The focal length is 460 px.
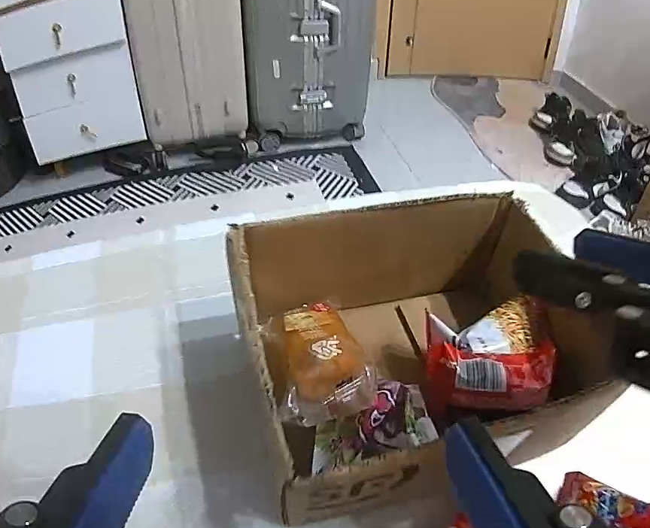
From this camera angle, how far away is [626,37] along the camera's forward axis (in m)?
2.014

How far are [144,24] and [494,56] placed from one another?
1939mm

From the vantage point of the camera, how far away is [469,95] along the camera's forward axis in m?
2.212

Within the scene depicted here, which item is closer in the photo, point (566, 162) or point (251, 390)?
point (251, 390)

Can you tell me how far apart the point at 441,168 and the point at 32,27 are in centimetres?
148.1

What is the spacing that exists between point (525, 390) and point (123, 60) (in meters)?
1.517

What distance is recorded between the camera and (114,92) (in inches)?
54.34

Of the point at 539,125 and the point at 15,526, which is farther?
the point at 539,125

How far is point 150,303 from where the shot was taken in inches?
15.83

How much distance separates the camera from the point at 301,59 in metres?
1.475

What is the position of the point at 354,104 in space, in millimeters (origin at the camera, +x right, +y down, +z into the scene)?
(114, -596, 1650)

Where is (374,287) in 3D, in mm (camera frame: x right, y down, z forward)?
(40, 19, 374)

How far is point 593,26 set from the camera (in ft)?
7.352

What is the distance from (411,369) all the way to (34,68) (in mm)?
1503

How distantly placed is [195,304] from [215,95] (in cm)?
130.0

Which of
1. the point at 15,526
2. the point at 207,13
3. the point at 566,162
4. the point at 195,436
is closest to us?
the point at 15,526

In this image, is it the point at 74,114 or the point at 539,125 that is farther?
the point at 539,125

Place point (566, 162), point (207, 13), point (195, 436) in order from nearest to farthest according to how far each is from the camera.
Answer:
point (195, 436) → point (207, 13) → point (566, 162)

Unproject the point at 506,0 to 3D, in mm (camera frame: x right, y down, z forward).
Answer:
(1011, -1467, 2112)

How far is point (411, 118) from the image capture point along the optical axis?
1.949 meters

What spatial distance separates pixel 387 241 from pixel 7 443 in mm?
343

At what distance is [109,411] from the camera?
1.048ft

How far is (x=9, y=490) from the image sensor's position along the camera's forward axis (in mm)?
259
